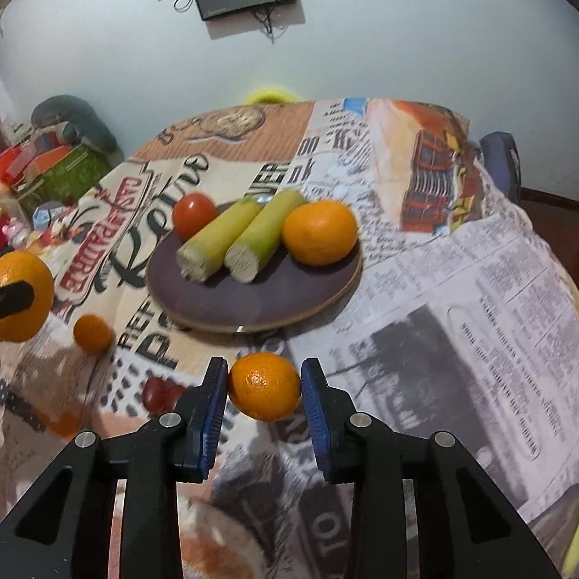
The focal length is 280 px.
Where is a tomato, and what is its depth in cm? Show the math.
Location: (194, 216)
Endpoints: (173, 228), (209, 198)
Span in pixels = √((209 - 173)² + (228 - 198)²) = 47 px
Real span ≈ 4.6 cm
Depth = focal length · real span / span in pixels = 280 · 4.6 / 47 = 27.4 cm
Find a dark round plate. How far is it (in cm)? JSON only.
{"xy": [224, 307], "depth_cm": 21.8}
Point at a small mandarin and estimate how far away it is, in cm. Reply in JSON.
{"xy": [265, 385], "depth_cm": 10.8}
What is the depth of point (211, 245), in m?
0.229
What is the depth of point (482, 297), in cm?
17.6
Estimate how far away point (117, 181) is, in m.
0.415
